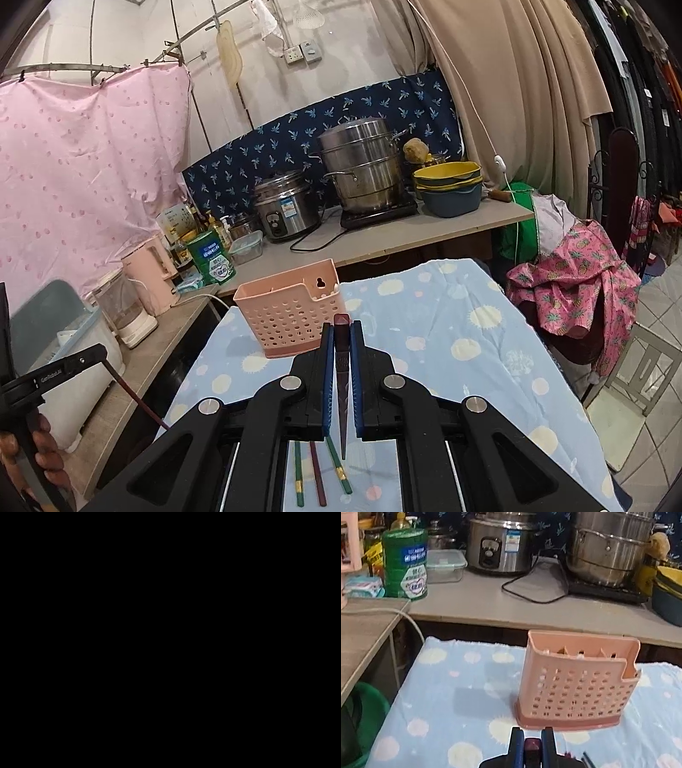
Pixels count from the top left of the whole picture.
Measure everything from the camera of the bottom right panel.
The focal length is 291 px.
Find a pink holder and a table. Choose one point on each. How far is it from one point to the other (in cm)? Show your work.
Pink holder: at (579, 683), depth ≈ 41.9 cm
Table: at (446, 711), depth ≈ 45.3 cm
Gap across the image ≈ 21.5 cm
Depth gap = 45.3 - 41.9 = 3.4 cm
Total distance = √(gap across the image² + depth gap²) = √(21.5² + 3.4²) = 21.8 cm
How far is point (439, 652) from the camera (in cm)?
59.0
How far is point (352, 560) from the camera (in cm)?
56.2
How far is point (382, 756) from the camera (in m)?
0.361
